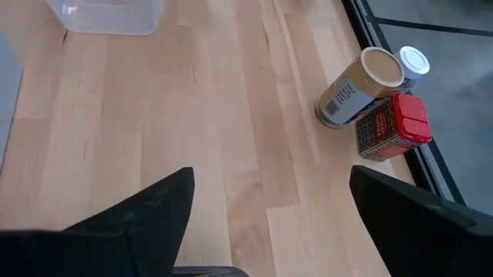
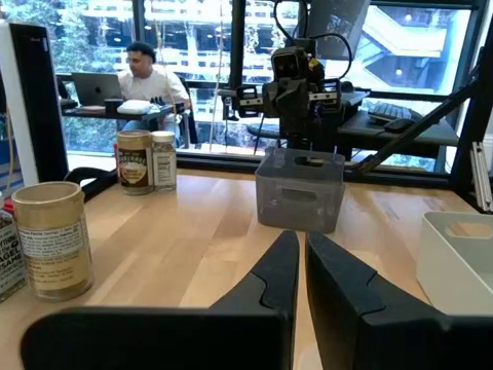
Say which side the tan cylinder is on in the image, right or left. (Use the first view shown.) right
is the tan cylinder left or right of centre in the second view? left
